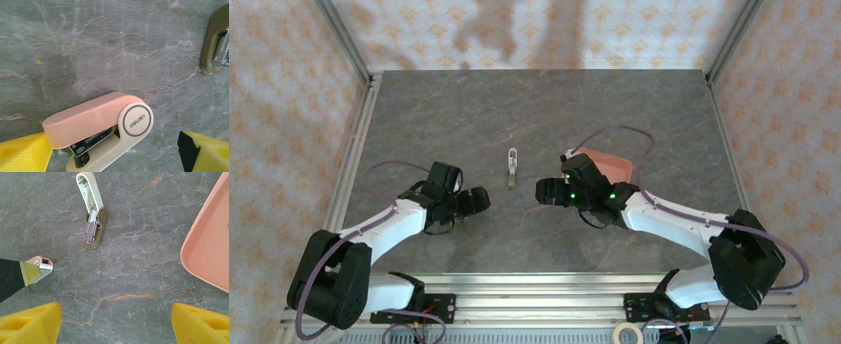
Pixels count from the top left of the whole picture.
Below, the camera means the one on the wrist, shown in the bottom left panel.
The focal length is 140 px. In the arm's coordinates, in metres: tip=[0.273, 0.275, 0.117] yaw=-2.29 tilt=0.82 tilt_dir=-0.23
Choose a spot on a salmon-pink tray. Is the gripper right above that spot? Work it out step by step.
Salmon-pink tray: pixel (211, 243)
Spot straight below the gripper: (152, 301)
Gap right in the image ≈ 0.074 m
Gap up in the image ≈ 0.065 m
Image right, in the arm's axes = (cos(yaw), sin(yaw)) = (cos(-2.29), sin(-2.29)) = (-0.659, -0.752)
Image up, in the arm's axes = (-sin(yaw), cos(yaw)) = (0.752, -0.659)
Move = gap right * image right + gap up * image up = 0.074 * (-0.659, -0.752) + 0.065 * (0.752, -0.659) = (0.000, -0.098) m
New position = tip + move = (0.273, 0.275) + (0.000, -0.098) = (0.273, 0.177) m
Distance to move = sqrt(0.000^2 + (-0.098)^2) = 0.098 m
Lined up (within 0.02 m)? 0.098 >= 0.02, so no
